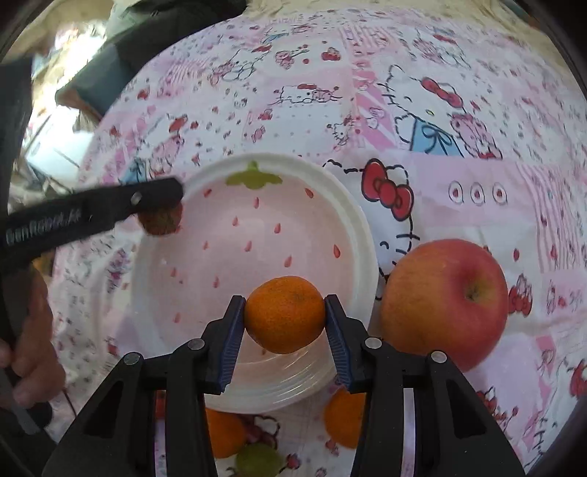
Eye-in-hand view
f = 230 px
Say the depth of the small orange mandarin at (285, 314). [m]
Roughly 0.098 m

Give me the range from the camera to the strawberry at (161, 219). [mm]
Roughly 129 mm

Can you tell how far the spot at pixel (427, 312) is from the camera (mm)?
Roughly 81 mm

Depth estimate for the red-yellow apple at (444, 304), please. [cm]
Roughly 7.6 cm

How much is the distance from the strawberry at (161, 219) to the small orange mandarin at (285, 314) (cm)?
Roughly 9.7 cm

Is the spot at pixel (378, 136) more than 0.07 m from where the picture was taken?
Yep

